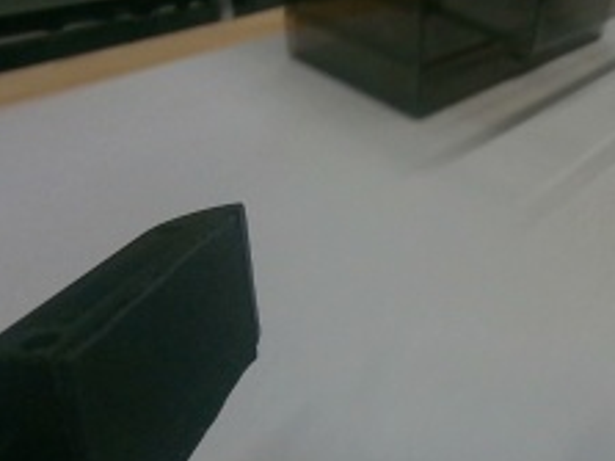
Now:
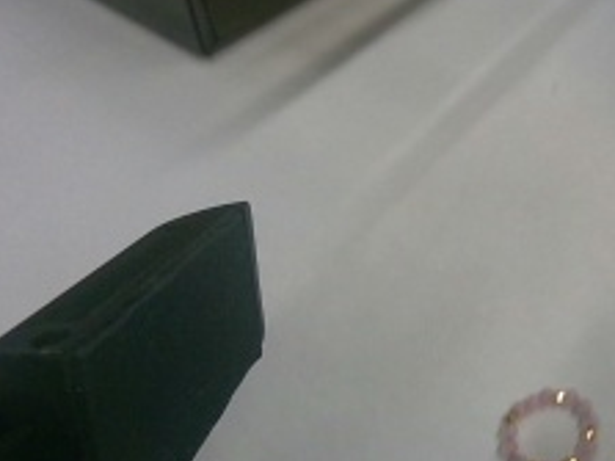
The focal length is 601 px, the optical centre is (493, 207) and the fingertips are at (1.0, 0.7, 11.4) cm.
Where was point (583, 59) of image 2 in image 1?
out of view
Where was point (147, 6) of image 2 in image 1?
[385, 84]
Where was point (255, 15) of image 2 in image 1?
[451, 96]
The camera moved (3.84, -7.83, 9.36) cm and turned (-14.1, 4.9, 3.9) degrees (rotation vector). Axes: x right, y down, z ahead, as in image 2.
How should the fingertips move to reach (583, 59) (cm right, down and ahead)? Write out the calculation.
Match in image 1: out of view, so can't triangulate
Estimated depth ≈ 28.7 cm
Right of the camera = (x - centre x) * depth / focal length = (583 - 493) * 28.7 / 601 = 4.3 cm
Down from the camera = (y - centre y) * depth / focal length = (59 - 207) * 28.7 / 601 = -7.1 cm
Offset = (right, down, depth) - fingertips = (4.3, -7.1, 28.7) - (1.0, 0.7, 11.4) = (3.3, -7.8, 17.3) cm
Between the fingers? no
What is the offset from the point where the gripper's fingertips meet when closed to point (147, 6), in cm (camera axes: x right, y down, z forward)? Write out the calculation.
Match in image 1: (385, 84)
Lens distortion: small
Corrected for the turn = (385, 84) rotated by (14.1, -4.9, -3.9) degrees = (304, -76)
Disparity in x = 304 - 147 = 157 px
Pixels from centre = 304 - 493 = -189 px
Depth = (focal length * move right - pixels from centre * move ahead) / disparity = (601 * 3.84 - (-189) * 9.36) / 157 = (2307.84 - (-1769.04)) / 157 = 4076.88 / 157 = 26.0 cm
Right of the camera ≈ -15.1 cm
Down from the camera ≈ -8.8 cm
Offset = (right, down, depth) - fingertips = (-15.1, -8.8, 26.0) - (1.0, 0.7, 11.4) = (-16.1, -9.5, 14.6) cm
Between the fingers? no
